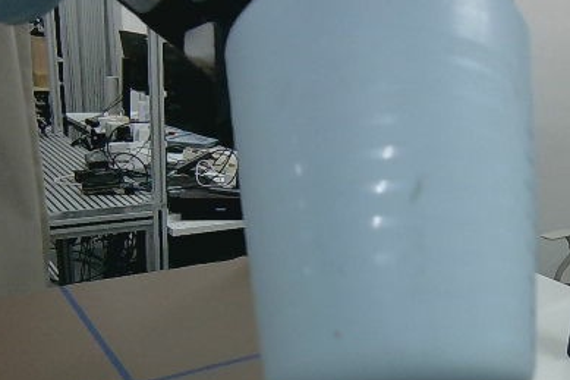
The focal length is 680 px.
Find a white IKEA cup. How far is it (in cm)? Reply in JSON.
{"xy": [380, 90], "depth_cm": 14.3}
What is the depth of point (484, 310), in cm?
14.4
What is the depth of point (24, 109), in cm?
156.3
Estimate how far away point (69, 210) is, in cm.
176.6
